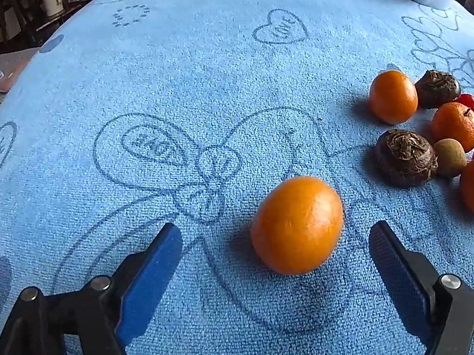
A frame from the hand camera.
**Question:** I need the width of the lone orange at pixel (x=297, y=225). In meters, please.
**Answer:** The lone orange at pixel (x=297, y=225): about 0.036 meters.

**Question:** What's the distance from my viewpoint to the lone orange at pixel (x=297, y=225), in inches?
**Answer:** About 4.0 inches.

